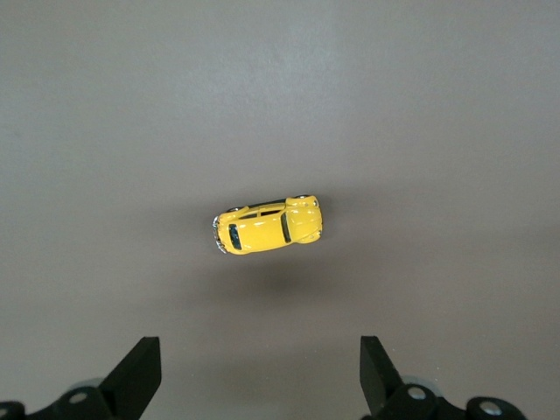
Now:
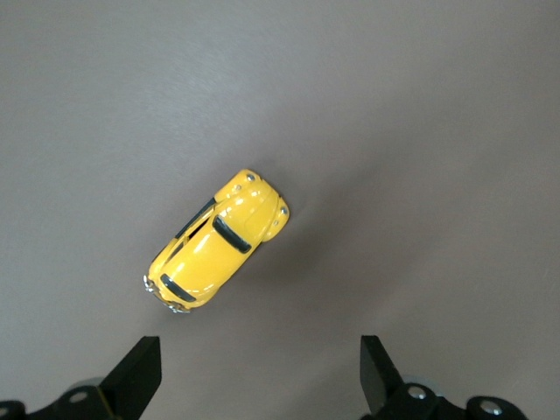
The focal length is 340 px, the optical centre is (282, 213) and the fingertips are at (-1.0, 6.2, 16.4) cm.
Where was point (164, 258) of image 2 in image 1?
[237, 215]
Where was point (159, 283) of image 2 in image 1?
[225, 226]
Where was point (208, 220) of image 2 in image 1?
[279, 212]
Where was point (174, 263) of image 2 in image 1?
[241, 222]
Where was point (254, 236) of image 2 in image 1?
[296, 236]
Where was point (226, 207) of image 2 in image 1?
[291, 210]
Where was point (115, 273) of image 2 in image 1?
[198, 203]
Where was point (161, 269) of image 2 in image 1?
[231, 220]
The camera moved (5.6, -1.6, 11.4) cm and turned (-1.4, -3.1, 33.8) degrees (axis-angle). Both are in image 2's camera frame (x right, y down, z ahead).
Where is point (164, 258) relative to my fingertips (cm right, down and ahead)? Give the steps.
Match in image 1: (237, 215)
Lens distortion: small
Corrected for the turn = (237, 215) rotated by (1.4, 3.1, -33.8) degrees = (261, 226)
Shift in x = 261 − 164 = 97 px
Pixels from centre = 261 − 282 = -21 px
Depth = (focal length × move right − pixels from centre × move ahead) / shift = (340 × 5.6 − (-21) × 11.4) / 97 = (1904 − (-239.4)) / 97 = 2143.4 / 97 = 22.1 cm
Right of the camera = (x − centre x) × depth / focal length = (164 − 282) × 22.1 / 340 = -7.7 cm
Down from the camera = (y − centre y) × depth / focal length = (258 − 213) × 22.1 / 340 = 2.9 cm
From the fingertips = (right, down, depth) − fingertips = (-7.7, 2.9, 22.1) − (-1.0, 6.2, 16.4) = (-6.7, -3.3, 5.7) cm
Between the fingers? no
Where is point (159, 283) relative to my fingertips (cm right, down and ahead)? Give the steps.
Match in image 1: (225, 226)
Lens distortion: small
Corrected for the turn = (225, 226) rotated by (1.4, 3.1, -33.8) degrees = (257, 242)
Shift in x = 257 − 159 = 98 px
Pixels from centre = 257 − 282 = -25 px
Depth = (focal length × move right − pixels from centre × move ahead) / shift = (340 × 5.6 − (-25) × 11.4) / 98 = (1904 − (-285)) / 98 = 2189 / 98 = 22.3 cm
Right of the camera = (x − centre x) × depth / focal length = (159 − 282) × 22.3 / 340 = -8.1 cm
Down from the camera = (y − centre y) × depth / focal length = (283 − 213) × 22.3 / 340 = 4.6 cm
From the fingertips = (right, down, depth) − fingertips = (-8.1, 4.6, 22.3) − (-1.0, 6.2, 16.4) = (-7.1, -1.6, 5.9) cm
Between the fingers? no
